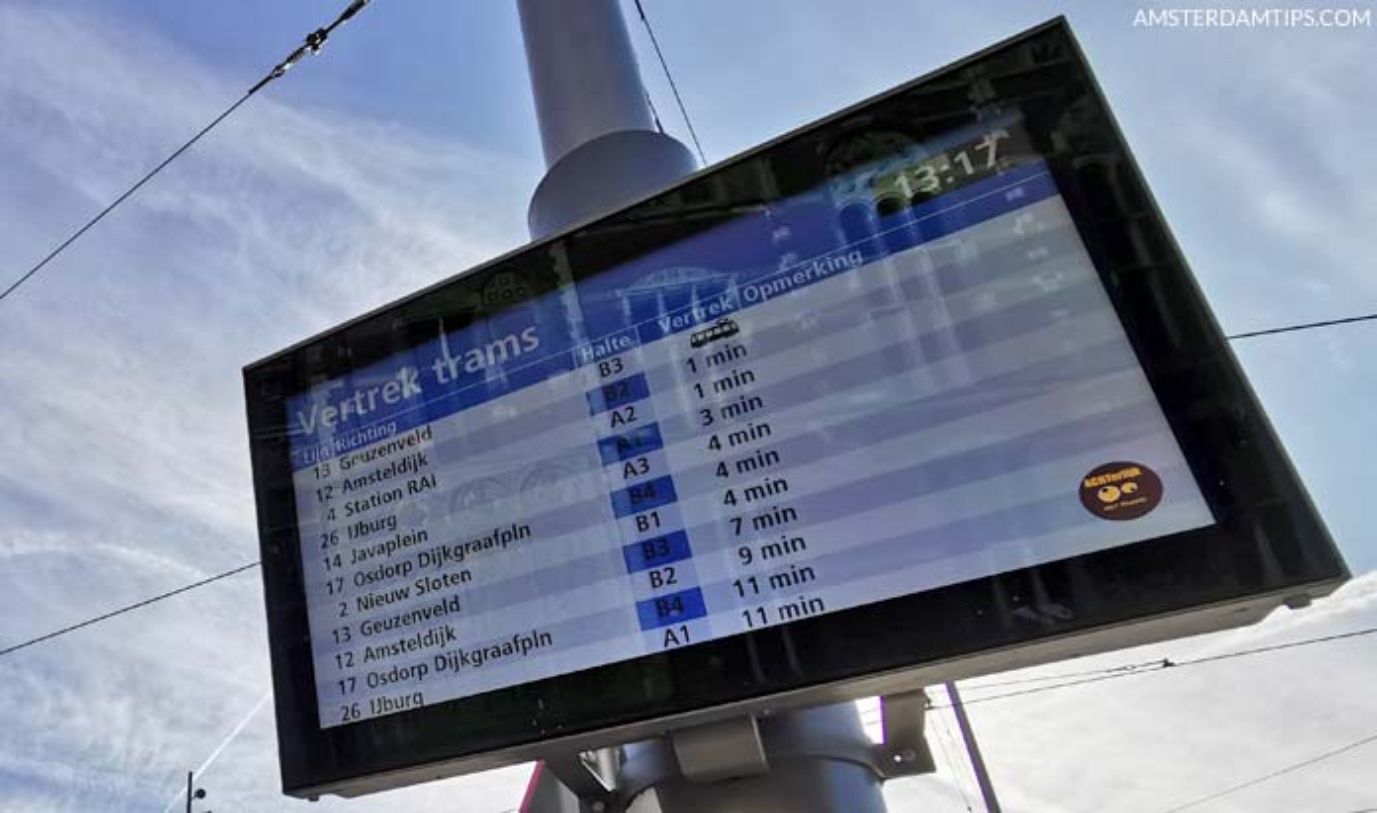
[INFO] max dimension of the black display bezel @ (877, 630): 1.13 metres
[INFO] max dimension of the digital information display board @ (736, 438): 1.17 metres
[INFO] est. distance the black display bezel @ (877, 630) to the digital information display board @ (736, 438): 0.29 metres
